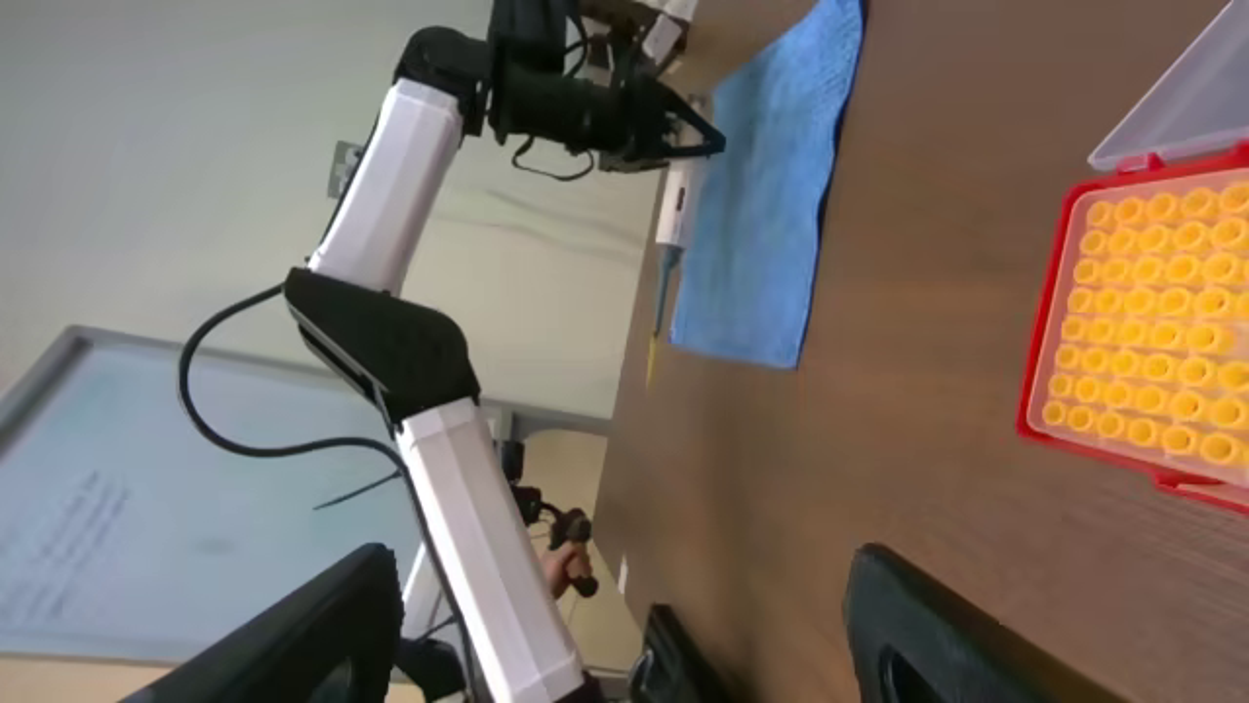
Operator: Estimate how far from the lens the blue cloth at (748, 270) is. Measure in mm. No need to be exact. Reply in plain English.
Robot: From the viewpoint of this photo, the blue cloth at (748, 270) is 581 millimeters away.
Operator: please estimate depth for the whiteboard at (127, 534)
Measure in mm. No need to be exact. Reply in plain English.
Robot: Seen from the camera, the whiteboard at (127, 534) lies at a depth of 1070 millimeters.
